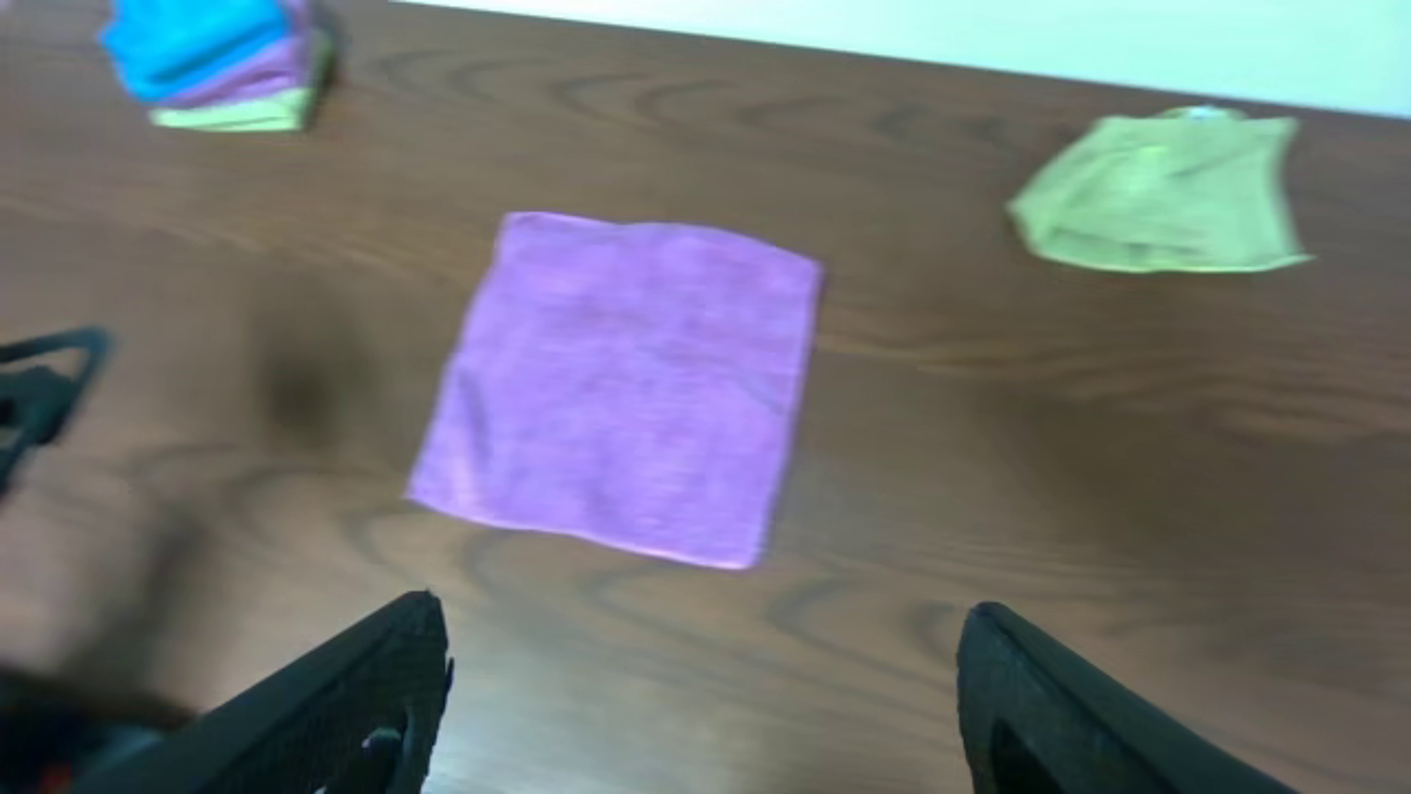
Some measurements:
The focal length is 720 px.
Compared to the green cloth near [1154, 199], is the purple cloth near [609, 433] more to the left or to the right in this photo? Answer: Left.
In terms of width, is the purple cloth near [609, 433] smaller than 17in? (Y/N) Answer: Y.
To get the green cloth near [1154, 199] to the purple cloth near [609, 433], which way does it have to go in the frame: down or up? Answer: Down.
